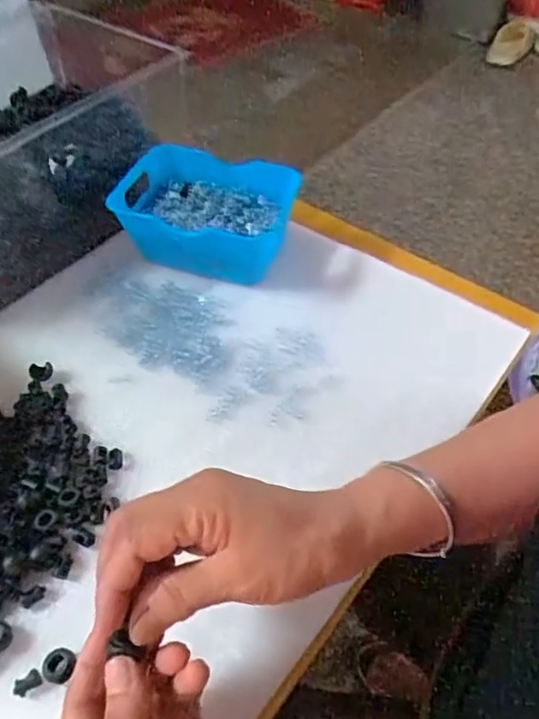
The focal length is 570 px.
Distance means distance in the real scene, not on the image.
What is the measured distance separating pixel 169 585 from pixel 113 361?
244mm

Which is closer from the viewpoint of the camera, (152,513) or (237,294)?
(152,513)

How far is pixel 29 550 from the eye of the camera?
36.1 centimetres

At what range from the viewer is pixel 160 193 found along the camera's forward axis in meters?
0.52

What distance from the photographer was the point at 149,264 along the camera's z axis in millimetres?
526

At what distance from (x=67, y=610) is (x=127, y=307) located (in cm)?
24.9

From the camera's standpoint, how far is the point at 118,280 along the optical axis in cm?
51.8

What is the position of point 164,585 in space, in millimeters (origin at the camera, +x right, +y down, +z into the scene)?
(-48, 104, 262)

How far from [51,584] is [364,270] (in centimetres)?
35.1

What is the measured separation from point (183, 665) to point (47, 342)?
30.2cm

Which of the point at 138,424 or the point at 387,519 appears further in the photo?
the point at 138,424

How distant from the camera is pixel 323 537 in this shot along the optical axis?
276 millimetres

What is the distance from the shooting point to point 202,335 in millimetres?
475

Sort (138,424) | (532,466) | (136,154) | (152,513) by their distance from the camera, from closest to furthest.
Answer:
(152,513)
(532,466)
(138,424)
(136,154)

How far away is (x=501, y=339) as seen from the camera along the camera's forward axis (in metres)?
0.47

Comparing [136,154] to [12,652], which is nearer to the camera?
[12,652]

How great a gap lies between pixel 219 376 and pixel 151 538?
0.21 meters

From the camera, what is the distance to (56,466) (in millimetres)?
402

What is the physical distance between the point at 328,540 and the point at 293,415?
0.560 feet

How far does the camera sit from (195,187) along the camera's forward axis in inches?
21.06

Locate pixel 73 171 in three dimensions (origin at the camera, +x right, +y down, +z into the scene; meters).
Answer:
(-0.168, -0.160, 0.488)

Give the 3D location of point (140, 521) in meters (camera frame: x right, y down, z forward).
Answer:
(-0.060, 0.076, 0.268)

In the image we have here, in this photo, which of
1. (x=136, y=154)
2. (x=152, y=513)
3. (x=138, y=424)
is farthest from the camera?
(x=136, y=154)
